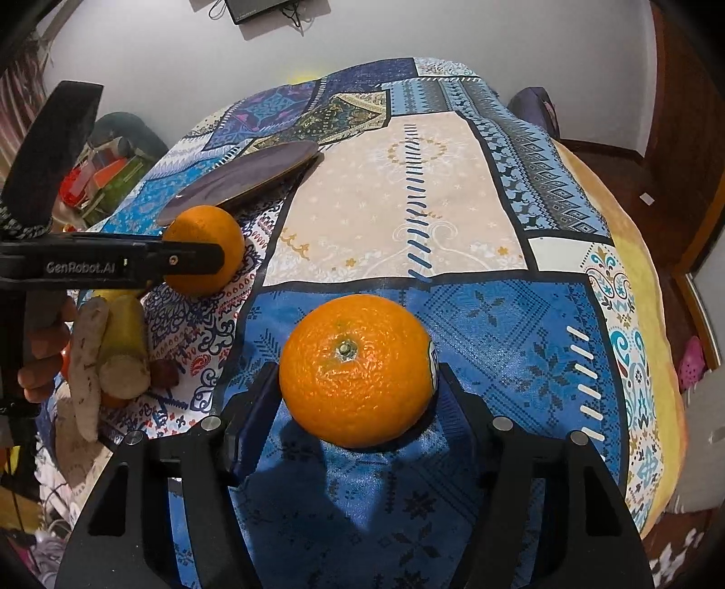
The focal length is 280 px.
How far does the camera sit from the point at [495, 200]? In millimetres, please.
171
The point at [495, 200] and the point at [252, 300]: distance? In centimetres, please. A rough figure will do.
18
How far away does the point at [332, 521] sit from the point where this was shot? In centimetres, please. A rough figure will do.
9
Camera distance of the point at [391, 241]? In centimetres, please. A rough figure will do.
17
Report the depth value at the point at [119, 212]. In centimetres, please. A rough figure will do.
33
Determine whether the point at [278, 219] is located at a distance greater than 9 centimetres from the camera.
Yes.
